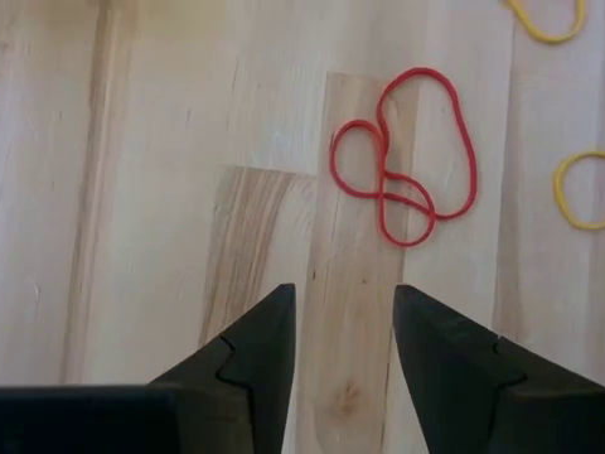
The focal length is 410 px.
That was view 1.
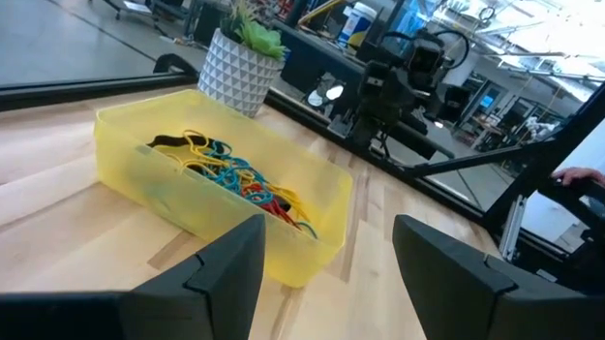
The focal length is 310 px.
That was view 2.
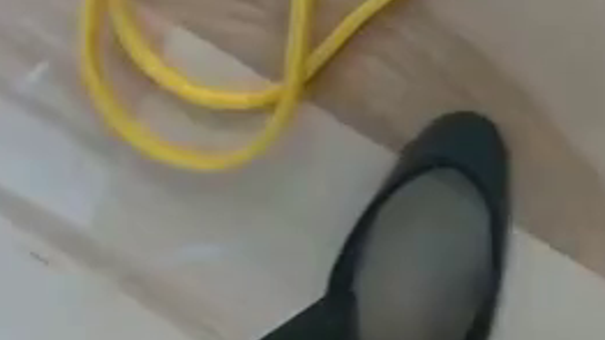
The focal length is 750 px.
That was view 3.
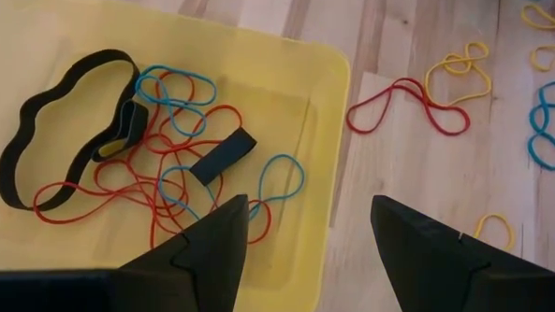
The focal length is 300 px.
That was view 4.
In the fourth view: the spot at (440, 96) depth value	29 centimeters.
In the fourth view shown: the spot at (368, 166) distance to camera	27 centimeters.
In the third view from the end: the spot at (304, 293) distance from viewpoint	25 centimeters.
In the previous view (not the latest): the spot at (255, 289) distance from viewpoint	14 centimeters.
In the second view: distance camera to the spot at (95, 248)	21 centimeters.
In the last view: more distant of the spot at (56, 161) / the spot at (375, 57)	The spot at (375, 57).
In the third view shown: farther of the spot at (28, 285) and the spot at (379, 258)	The spot at (28, 285).
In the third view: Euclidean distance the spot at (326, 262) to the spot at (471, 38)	5 centimeters.
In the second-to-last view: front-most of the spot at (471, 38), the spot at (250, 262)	The spot at (471, 38).
